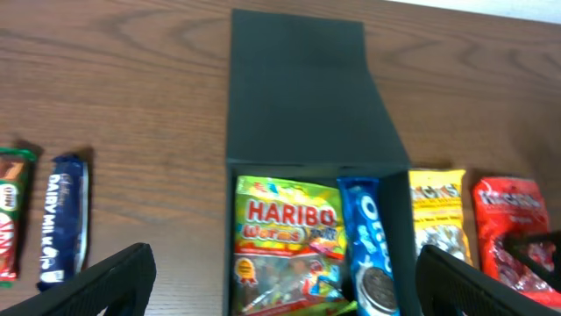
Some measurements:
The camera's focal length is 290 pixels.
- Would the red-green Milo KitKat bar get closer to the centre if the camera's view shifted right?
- No.
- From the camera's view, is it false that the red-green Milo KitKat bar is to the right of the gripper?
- Yes.
